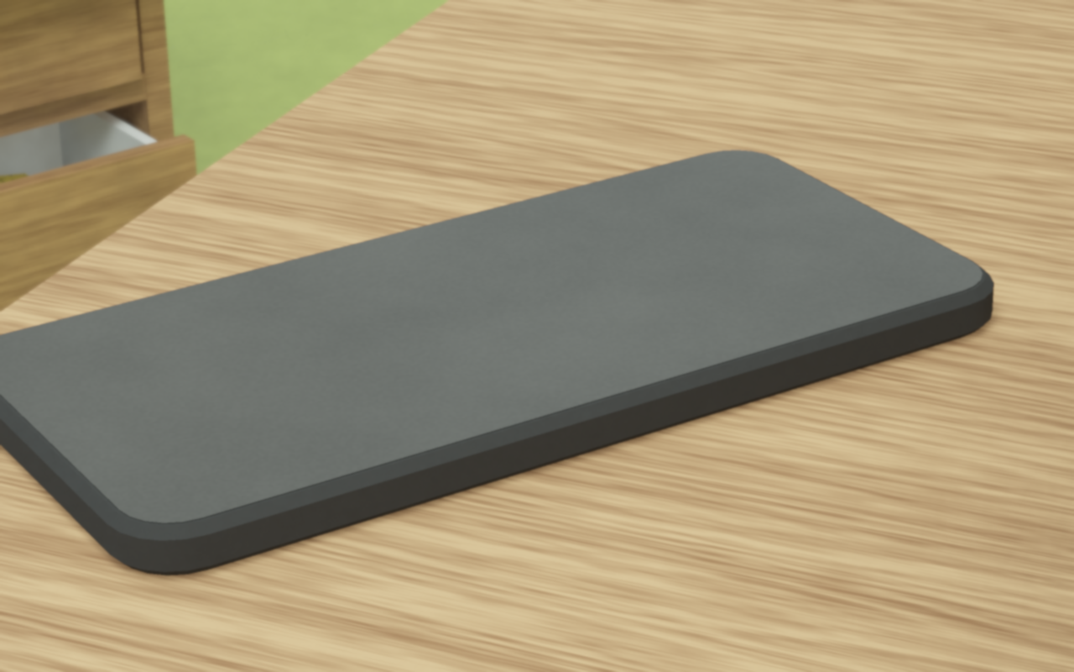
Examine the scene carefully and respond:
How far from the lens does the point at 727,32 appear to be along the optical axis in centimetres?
60.9

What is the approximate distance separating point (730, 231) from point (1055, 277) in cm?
5.6

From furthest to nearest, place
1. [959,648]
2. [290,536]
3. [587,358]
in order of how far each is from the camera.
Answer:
[587,358], [290,536], [959,648]

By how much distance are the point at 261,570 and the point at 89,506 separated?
0.03m

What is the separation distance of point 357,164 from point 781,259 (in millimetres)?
100

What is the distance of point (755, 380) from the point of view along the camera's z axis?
451 mm

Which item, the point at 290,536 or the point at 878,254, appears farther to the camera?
the point at 878,254

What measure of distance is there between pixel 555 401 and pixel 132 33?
1.42 metres

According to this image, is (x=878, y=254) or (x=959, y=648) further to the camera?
(x=878, y=254)

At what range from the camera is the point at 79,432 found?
1.416 feet

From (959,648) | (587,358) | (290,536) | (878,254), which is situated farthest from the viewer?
(878,254)

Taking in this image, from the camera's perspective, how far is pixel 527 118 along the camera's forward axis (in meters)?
0.57

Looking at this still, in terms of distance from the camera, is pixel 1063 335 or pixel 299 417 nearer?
pixel 299 417

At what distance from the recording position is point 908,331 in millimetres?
465

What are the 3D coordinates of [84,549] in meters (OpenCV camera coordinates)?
(-0.065, 0.030, 0.416)

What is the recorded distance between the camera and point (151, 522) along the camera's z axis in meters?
0.41

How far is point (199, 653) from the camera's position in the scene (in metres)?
0.39

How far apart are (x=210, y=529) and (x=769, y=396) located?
9.7cm

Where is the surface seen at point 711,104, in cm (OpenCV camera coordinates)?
(3.4, -4.5, 57.1)

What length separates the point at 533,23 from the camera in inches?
24.24

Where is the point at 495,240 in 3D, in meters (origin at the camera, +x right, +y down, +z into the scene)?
(-0.007, -0.016, 0.492)

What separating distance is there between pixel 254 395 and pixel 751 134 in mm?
150

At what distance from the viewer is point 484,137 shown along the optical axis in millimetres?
558
